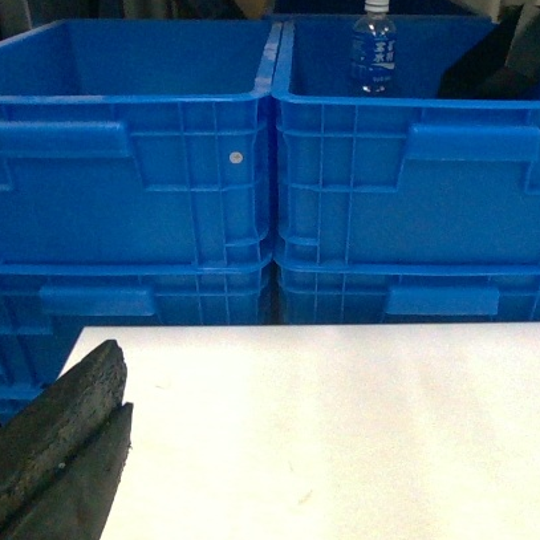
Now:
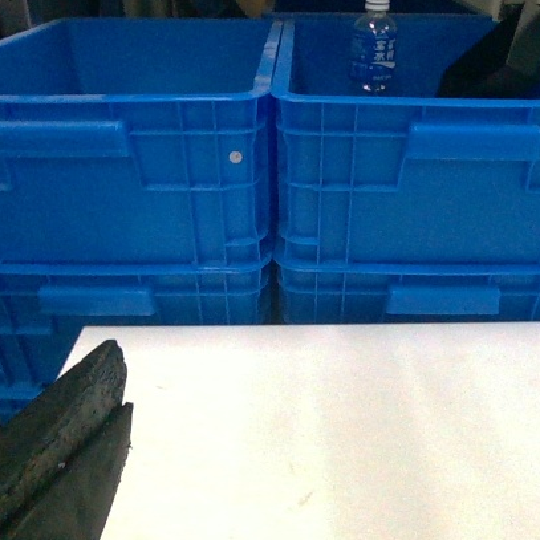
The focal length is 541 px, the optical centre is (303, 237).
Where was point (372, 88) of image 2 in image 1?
[371, 89]
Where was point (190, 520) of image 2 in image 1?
[191, 519]
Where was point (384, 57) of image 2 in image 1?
[383, 59]
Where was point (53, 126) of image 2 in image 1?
[55, 127]
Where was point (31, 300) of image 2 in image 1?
[32, 300]
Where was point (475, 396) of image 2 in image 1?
[475, 395]
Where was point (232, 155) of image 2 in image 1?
[233, 156]
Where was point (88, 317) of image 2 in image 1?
[88, 317]
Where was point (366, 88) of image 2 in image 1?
[366, 89]
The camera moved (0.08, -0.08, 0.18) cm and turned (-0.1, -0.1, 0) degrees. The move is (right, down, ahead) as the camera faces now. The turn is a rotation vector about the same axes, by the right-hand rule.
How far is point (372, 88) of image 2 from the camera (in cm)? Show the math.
Match in image 1: (371, 89)
Lens distortion: small
Without the rotation = (371, 89) rotated by (0.1, 0.1, 0) degrees = (372, 88)
Shift in x = 372 - 372 = 0 px, too small to triangulate
Estimated depth ≈ 73.2 cm
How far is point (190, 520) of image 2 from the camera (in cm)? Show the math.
Match in image 1: (191, 519)
Lens distortion: small
Without the rotation = (191, 519) rotated by (0.1, 0.1, 0) degrees = (192, 518)
Shift in x = 192 - 190 = 2 px, too small to triangulate
Estimated depth ≈ 33.4 cm
